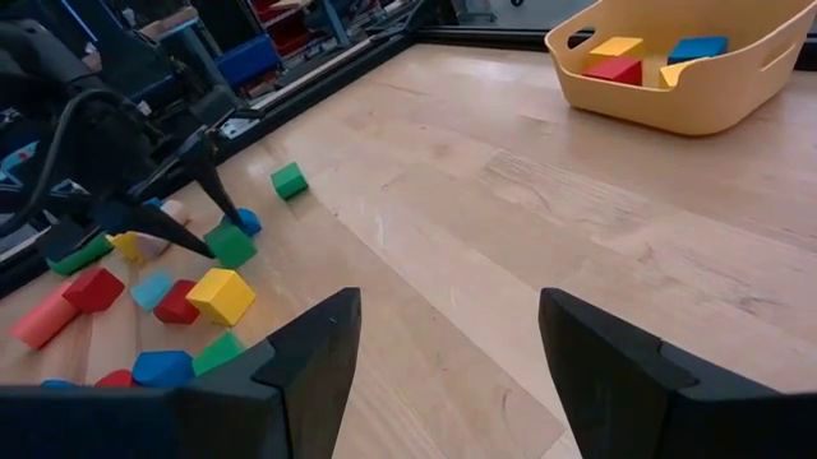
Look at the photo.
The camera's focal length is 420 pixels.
Q1. Which way in the image should the red block near (92, 293) be dragged so it ends up nearer the green cube near (227, 344), right or left?
A1. Right

Q2. If depth is the z coordinate along the optical axis, pointing away from the lens, is the depth of the red block near (92, 293) lower than that of the green cube near (227, 344)?
A2. No

Q3. An arm moving in from the image's left side grabs the first object it reaches horizontally. Which is it, the red block near (92, 293) or the green cube near (227, 344)?
A3. The red block

Q4. If this photo were printed on thin paper and viewed from the back against a light, which side would the small red cube near (174, 311) be on, left or right?
A4. Right

